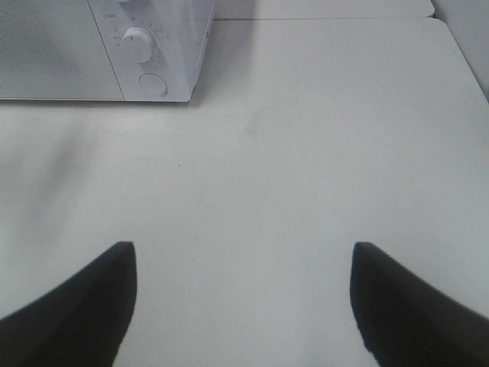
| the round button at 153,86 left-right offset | 0.111 metres left |
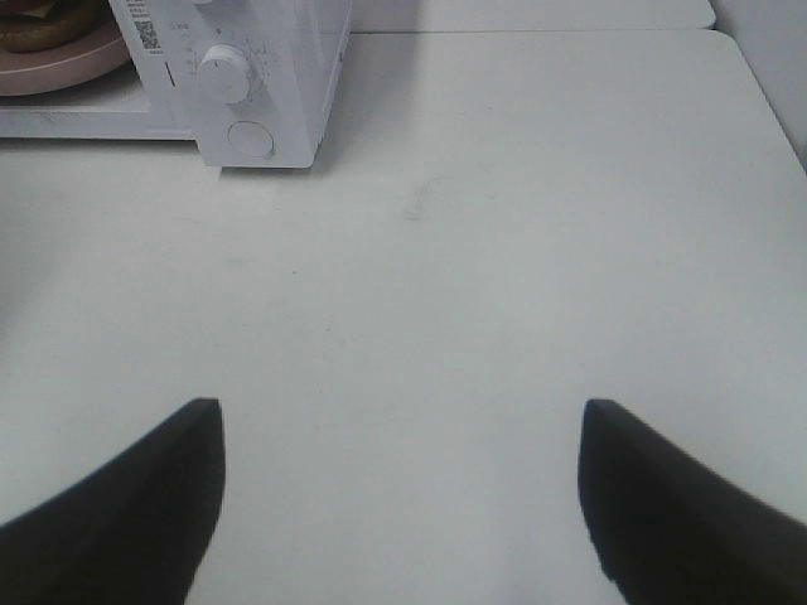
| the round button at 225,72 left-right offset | 0.116 metres left |
